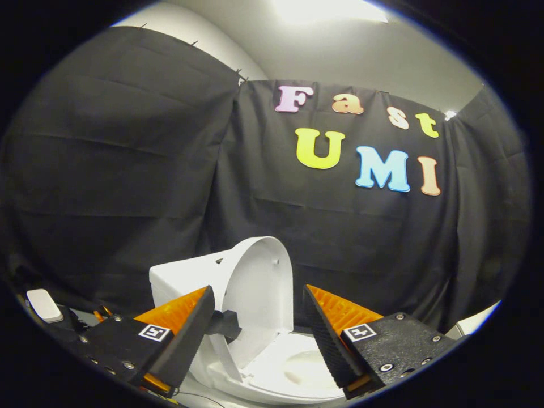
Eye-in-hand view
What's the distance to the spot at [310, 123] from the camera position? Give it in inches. From the lens, the spot at [310, 123] is about 44.8 inches away.
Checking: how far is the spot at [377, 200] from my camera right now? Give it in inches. The depth of the spot at [377, 200] is 36.6 inches.
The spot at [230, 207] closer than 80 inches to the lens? yes
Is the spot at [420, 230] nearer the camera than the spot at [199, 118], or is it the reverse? Of the spot at [420, 230] and the spot at [199, 118], the one in front from the camera's view is the spot at [420, 230].
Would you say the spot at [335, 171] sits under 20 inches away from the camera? no
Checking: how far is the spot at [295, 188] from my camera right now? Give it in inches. The depth of the spot at [295, 188] is 41.7 inches.
